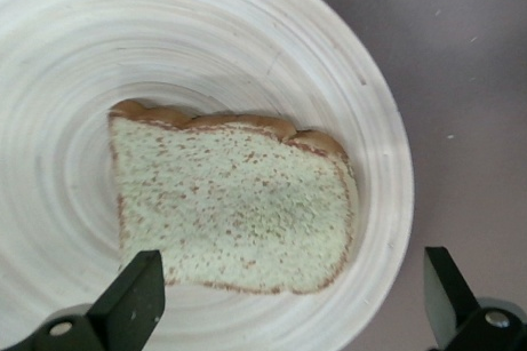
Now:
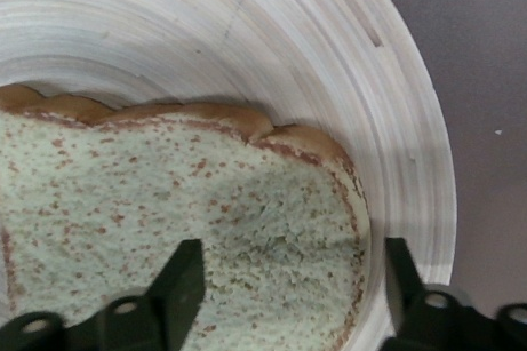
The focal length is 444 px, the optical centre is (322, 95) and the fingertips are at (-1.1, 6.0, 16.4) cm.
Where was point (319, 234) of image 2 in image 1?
[325, 201]
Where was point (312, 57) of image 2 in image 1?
[323, 89]
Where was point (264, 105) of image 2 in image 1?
[290, 117]
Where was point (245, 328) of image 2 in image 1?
[275, 263]
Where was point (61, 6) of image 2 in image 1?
[162, 52]
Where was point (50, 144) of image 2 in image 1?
[154, 140]
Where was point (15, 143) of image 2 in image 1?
[132, 139]
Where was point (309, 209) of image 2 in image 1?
[318, 185]
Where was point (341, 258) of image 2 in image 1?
[339, 217]
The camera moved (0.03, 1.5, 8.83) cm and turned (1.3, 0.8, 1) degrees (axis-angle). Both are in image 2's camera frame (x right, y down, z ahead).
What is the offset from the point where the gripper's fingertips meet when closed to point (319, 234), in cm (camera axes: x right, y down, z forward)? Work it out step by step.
In image 1: (325, 201)
Lens distortion: small
With the camera's turn undone = (325, 201) rotated by (-1.3, -0.8, -1) degrees = (321, 212)
Shift in y = 212 - 234 = -22 px
Pixels from centre = 212 - 95 = 117 px
Depth = (focal length * move down - pixels from centre * move ahead) / shift = (444 * 1.5 - 117 * 8.83) / (-22) = (666 - 1033.11) / (-22) = -367.11 / (-22) = 16.7 cm
Right of the camera = (x - centre x) * depth / focal length = (319 - 322) * 16.7 / 444 = -0.1 cm
Down from the camera = (y - centre y) * depth / focal length = (234 - 95) * 16.7 / 444 = 5.2 cm
Offset = (right, down, depth) - fingertips = (-0.1, 5.2, 16.7) - (-1.1, 6.0, 16.4) = (1.0, -0.8, 0.3) cm
Between the fingers? yes
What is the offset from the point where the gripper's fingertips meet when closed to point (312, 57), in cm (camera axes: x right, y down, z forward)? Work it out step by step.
In image 1: (323, 89)
Lens distortion: small
With the camera's turn undone = (323, 89) rotated by (-1.3, -0.8, -1) degrees = (317, 99)
Shift in y = 99 - 57 = 42 px
Pixels from centre = 99 - 95 = 4 px
Depth = (focal length * move down - pixels from centre * move ahead) / shift = (444 * 1.5 - 4 * 8.83) / 42 = (666 - 35.32) / 42 = 630.68 / 42 = 15.0 cm
Right of the camera = (x - centre x) * depth / focal length = (312 - 322) * 15.0 / 444 = -0.3 cm
Down from the camera = (y - centre y) * depth / focal length = (57 - 95) * 15.0 / 444 = -1.3 cm
Offset = (right, down, depth) - fingertips = (-0.3, -1.3, 15.0) - (-1.1, 6.0, 16.4) = (0.8, -7.3, -1.4) cm
Between the fingers? no
